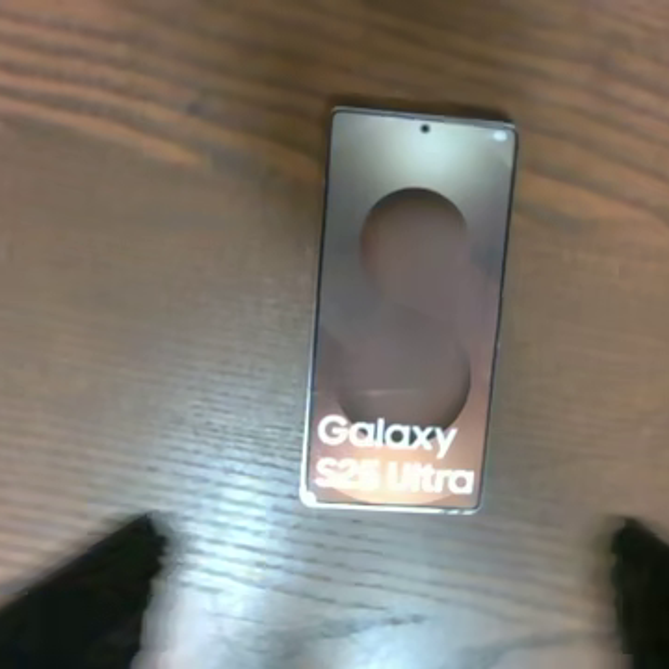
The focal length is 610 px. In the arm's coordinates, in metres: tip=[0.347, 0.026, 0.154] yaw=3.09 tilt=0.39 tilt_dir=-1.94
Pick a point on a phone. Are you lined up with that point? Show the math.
Phone: pixel (409, 305)
Going straight down, the gripper lands at: (339, 385)
Error right in the image ~ 0.028 m
Error up in the image ~ 0.033 m
Image right, in the arm's axes = (cos(yaw), sin(yaw)) = (cos(3.09), sin(3.09)) = (-0.999, 0.052)
Image up, in the arm's axes = (-sin(yaw), cos(yaw)) = (-0.052, -0.999)
Move = error right * image right + error up * image up = 0.028 * (-0.999, 0.052) + 0.033 * (-0.052, -0.999) = (-0.030, -0.032) m
Goal = tip + move = (0.347, 0.026) + (-0.030, -0.032) = (0.317, -0.006) m
Length of the move = sqrt((-0.030)**2 + (-0.032)**2) = 0.044 m
Lined up (within 0.02 m)? 0.044 >= 0.02, so no
